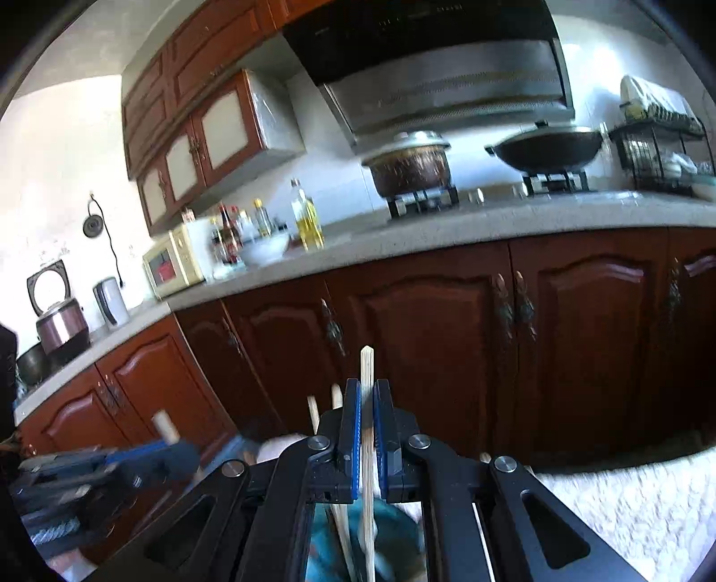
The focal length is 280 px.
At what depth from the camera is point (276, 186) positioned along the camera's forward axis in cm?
113.4

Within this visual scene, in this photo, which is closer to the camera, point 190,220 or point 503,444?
point 503,444

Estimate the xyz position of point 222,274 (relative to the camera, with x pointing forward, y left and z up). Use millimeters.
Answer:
(893, 493, 154)

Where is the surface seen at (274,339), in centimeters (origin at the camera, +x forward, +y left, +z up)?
(76.5, 24.8, -6.2)

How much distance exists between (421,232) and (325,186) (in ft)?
2.489

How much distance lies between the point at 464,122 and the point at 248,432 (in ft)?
5.070

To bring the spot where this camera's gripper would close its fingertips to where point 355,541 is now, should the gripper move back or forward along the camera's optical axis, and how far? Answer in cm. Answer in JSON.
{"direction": "forward", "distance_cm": 4.6}

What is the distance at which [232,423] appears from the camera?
45.86 inches

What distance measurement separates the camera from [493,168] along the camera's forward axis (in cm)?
79.5

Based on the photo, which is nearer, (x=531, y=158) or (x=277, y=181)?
(x=531, y=158)

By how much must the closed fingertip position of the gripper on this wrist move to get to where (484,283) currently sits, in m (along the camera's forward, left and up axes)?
(0.357, -0.233, 0.101)

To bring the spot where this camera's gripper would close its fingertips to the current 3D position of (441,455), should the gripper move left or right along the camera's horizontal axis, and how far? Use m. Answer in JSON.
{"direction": "right", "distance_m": 0.021}

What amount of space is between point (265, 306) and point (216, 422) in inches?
29.65

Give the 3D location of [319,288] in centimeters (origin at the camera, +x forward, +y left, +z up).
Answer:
(62.5, 9.5, 6.8)

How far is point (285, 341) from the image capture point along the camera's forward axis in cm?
74.8

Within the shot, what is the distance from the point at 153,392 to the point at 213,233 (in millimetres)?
710

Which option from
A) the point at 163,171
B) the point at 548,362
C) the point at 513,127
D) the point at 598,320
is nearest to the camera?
the point at 598,320

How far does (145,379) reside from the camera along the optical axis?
80.2cm

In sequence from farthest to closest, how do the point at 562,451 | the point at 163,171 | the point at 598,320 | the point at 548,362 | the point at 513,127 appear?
the point at 163,171 → the point at 513,127 → the point at 562,451 → the point at 548,362 → the point at 598,320

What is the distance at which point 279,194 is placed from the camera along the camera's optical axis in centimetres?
114.9

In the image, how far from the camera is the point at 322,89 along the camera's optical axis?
2.351 ft

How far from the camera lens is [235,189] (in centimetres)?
118.9

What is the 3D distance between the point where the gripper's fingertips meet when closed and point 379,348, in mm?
517

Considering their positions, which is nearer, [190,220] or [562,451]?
[562,451]

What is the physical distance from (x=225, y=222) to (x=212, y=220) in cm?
12.6

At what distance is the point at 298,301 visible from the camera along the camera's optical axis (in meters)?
0.667

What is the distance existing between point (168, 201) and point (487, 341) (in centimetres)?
147.5
